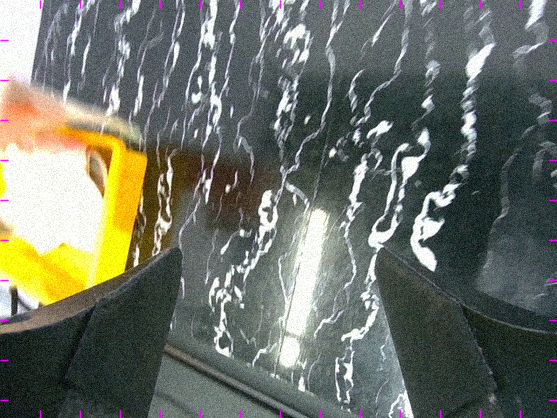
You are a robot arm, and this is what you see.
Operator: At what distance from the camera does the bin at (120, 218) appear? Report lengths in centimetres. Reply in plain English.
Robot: I'd say 45.4 cm.
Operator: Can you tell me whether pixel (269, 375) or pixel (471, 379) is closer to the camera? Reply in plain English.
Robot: Pretty sure it's pixel (471, 379).
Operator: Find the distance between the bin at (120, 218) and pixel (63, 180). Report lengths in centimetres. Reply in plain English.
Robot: About 9.4 cm.
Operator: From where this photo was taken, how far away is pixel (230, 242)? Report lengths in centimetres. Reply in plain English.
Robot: The camera is 41.4 cm from pixel (230, 242).
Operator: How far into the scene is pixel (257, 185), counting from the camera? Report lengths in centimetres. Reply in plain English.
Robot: Roughly 40.0 cm from the viewpoint.
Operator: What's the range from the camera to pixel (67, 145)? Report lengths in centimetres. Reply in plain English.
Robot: Approximately 45.7 cm.
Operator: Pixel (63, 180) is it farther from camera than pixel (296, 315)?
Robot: yes
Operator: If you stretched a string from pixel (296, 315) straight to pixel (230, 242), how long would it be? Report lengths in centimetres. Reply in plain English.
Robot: Close to 11.8 cm.
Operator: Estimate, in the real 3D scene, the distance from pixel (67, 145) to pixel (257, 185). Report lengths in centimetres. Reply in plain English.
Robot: 27.5 cm
